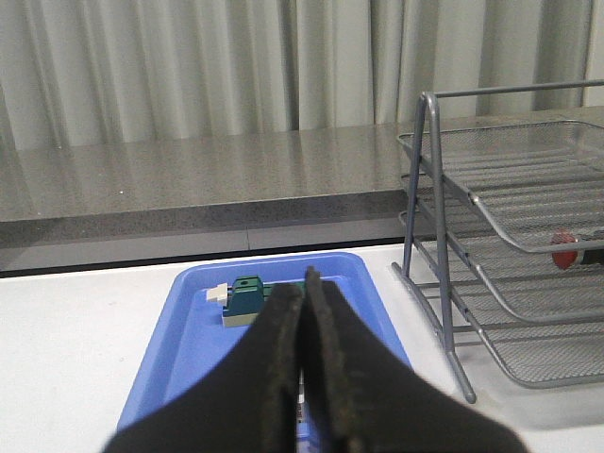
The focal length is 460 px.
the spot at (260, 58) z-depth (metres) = 1.174
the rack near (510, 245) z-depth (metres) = 0.371
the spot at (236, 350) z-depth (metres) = 0.085
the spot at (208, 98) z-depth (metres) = 1.215
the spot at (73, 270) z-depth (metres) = 0.758
